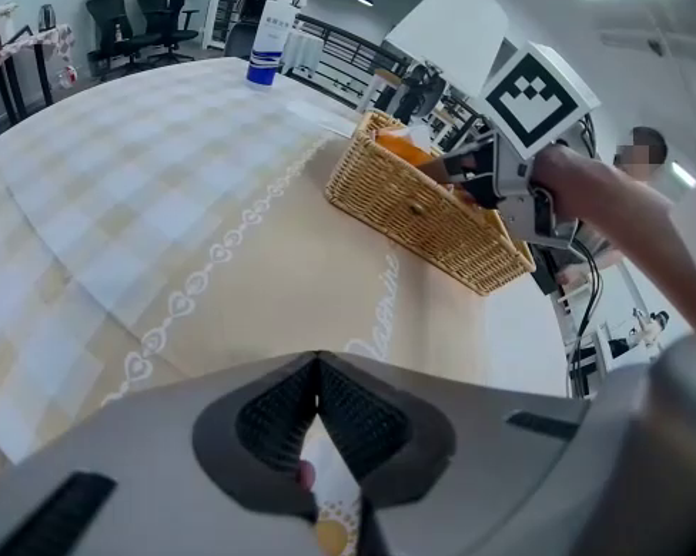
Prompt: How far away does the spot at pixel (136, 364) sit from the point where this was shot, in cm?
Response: 9.3 cm.

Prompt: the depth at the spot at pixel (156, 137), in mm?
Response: 160 mm.

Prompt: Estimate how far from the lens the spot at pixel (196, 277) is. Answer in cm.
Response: 13.6 cm.

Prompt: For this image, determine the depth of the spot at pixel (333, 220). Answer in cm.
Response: 23.6 cm.

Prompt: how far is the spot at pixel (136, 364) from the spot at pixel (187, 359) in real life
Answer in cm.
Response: 3.4 cm.

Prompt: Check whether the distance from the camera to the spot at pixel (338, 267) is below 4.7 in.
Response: Nope.

